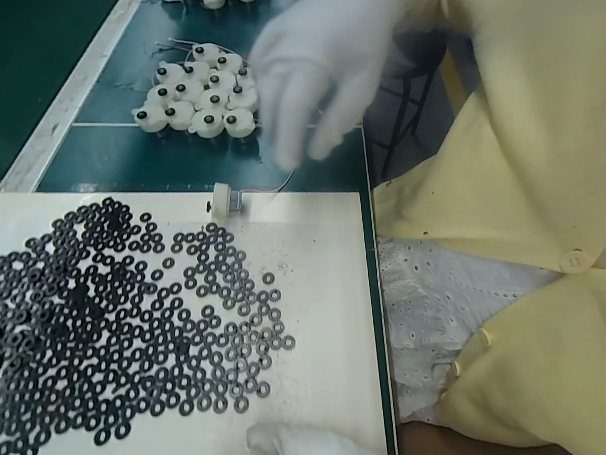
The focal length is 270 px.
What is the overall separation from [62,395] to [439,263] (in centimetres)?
31.1

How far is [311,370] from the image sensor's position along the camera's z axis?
0.671ft

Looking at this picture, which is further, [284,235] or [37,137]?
[37,137]

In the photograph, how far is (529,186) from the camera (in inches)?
6.42

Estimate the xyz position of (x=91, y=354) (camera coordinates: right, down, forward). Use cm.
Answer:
(-16.6, 9.9, 21.2)

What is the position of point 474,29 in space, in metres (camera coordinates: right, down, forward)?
(0.140, -0.162, 0.221)

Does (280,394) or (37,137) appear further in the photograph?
(37,137)

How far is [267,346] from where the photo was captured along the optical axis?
0.21 metres

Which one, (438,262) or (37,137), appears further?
(37,137)

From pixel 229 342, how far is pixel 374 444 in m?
0.12

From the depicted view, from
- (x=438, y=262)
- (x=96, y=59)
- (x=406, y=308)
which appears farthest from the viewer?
(x=96, y=59)

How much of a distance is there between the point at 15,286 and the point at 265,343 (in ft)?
0.74

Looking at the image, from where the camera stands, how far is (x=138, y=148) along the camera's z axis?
313mm

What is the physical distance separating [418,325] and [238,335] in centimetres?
18.9

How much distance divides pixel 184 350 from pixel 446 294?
223 millimetres

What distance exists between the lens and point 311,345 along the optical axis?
0.697ft

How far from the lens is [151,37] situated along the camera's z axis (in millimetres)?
392

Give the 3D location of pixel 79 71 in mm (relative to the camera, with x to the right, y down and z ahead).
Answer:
(-301, -209, 363)

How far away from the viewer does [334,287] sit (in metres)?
0.23

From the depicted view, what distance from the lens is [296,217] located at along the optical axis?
0.27 meters

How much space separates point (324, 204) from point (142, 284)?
0.596ft

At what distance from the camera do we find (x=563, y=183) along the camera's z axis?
0.15 meters

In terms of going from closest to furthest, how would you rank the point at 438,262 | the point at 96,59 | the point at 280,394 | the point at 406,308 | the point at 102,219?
the point at 280,394
the point at 438,262
the point at 102,219
the point at 406,308
the point at 96,59
